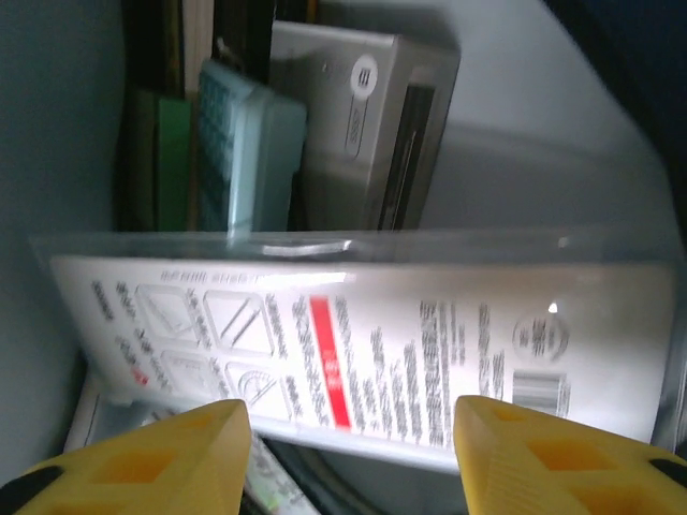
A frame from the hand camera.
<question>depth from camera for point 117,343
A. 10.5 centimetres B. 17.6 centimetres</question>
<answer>B. 17.6 centimetres</answer>
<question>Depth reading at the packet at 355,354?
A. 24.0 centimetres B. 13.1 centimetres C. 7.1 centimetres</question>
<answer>B. 13.1 centimetres</answer>
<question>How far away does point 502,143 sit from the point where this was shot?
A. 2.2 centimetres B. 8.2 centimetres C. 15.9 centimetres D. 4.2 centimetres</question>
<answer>C. 15.9 centimetres</answer>
